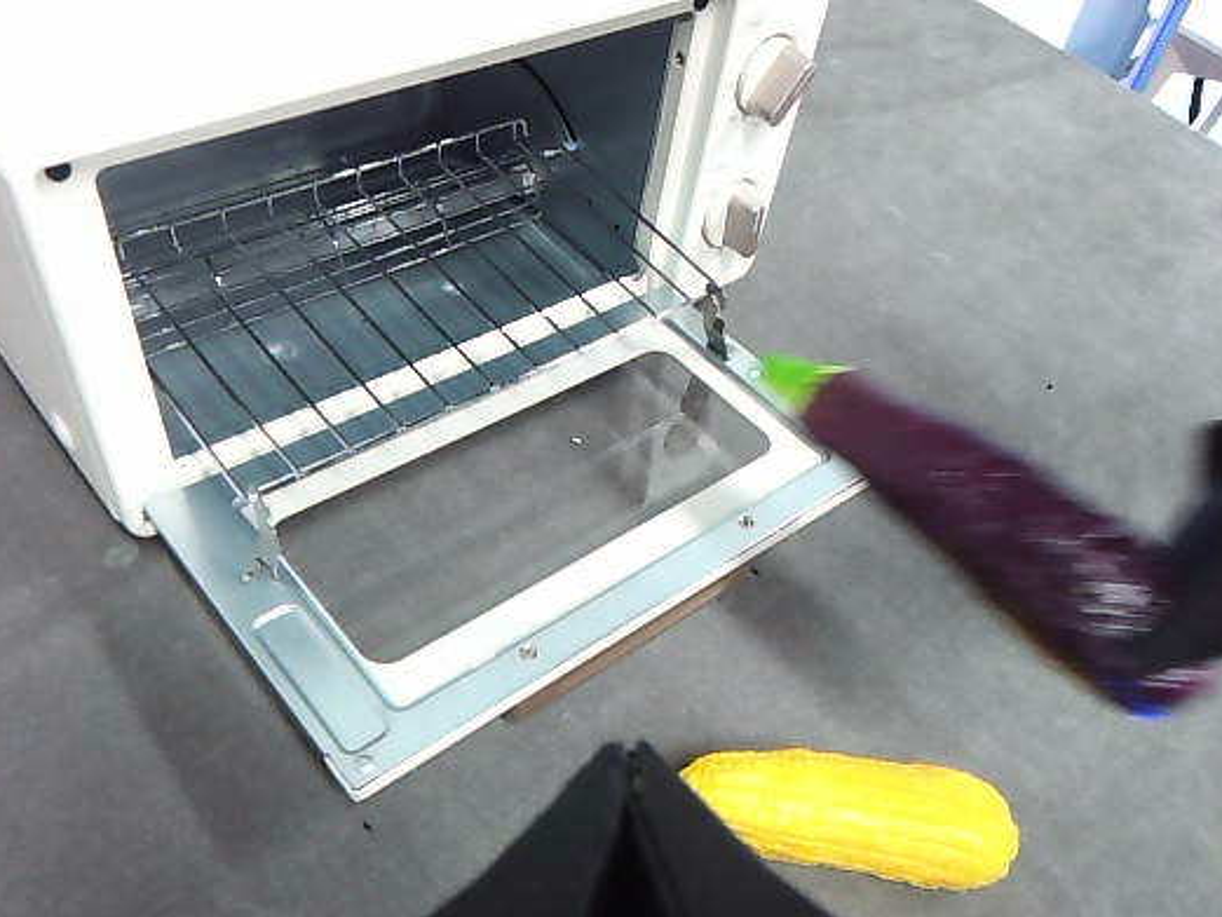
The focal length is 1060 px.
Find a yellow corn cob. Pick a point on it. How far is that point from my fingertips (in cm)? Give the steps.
Where the fingertips would meet: pixel (633, 819), depth: about 12.3 cm
Yellow corn cob: pixel (927, 826), depth: about 40.2 cm
Ahead = object depth - fingertip depth = 40.2 - 12.3 = 27.9 cm
Right of the fingertips: about 11.3 cm
Down from the fingertips: about 6.9 cm
Straight-line distance = sqrt(ahead^2 + right^2 + down^2) = sqrt(27.9^2 + 11.3^2 + 6.9^2) = 30.9 cm
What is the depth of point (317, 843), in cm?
40.4
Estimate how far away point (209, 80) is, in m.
0.338
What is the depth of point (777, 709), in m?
0.470
